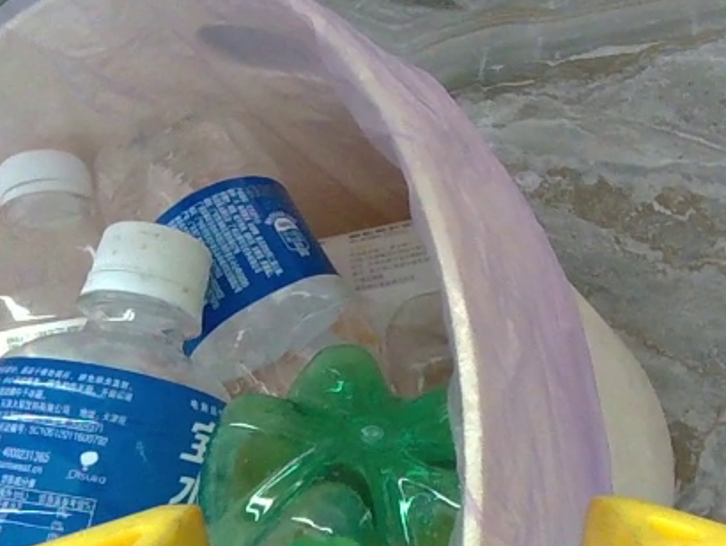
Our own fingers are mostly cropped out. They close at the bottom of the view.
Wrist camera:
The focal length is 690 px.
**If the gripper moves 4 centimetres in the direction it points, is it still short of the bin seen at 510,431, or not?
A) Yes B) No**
B

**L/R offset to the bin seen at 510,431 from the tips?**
Right: 1.9 centimetres

